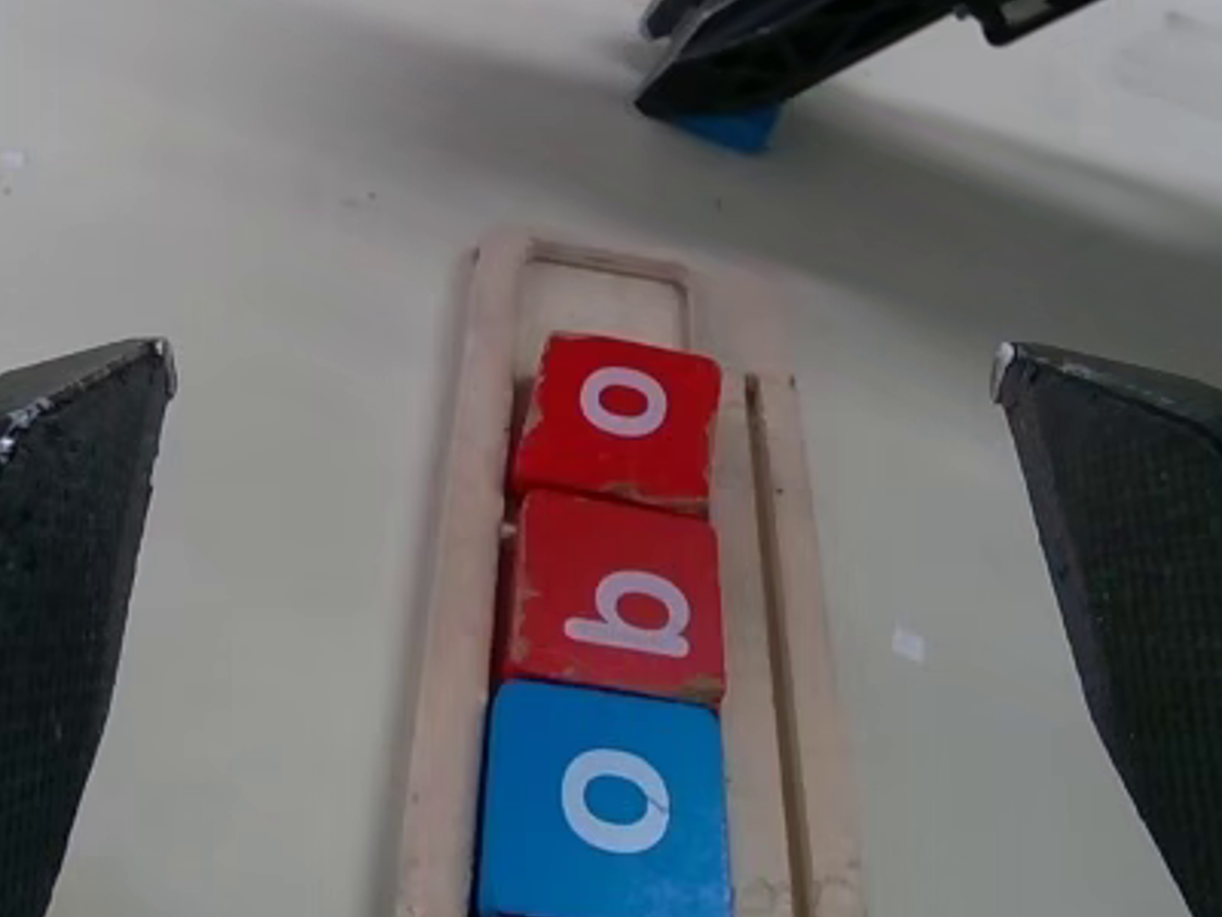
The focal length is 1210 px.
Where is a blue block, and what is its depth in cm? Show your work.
Location: (603, 784)
Edges: (488, 798), (725, 823)
Apparent span = sqrt((725 - 488)**2 + (823 - 798)**2) = 238 px
True span ~ 3.1 cm
Depth = focal length * true span / apparent span = 1210 * 3.1 / 238 = 15.8 cm
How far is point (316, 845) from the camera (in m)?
0.150
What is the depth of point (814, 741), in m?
0.170
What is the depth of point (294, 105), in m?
0.256
